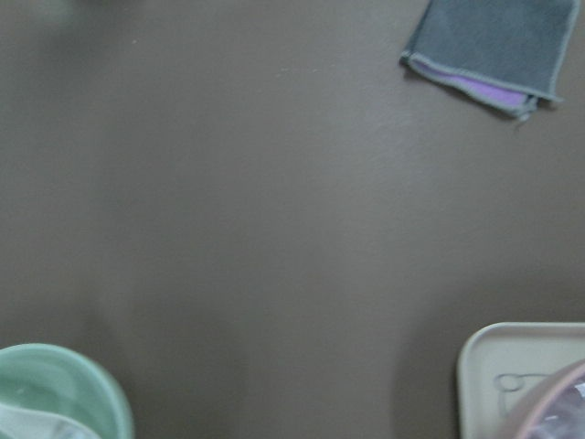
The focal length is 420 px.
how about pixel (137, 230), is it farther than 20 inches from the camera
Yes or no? No
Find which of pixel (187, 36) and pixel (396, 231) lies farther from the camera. Pixel (187, 36)
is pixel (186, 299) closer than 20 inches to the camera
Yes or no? Yes
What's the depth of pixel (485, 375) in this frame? 12.1 inches
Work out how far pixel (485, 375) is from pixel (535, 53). 11.0 inches
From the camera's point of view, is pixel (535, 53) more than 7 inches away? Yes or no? Yes
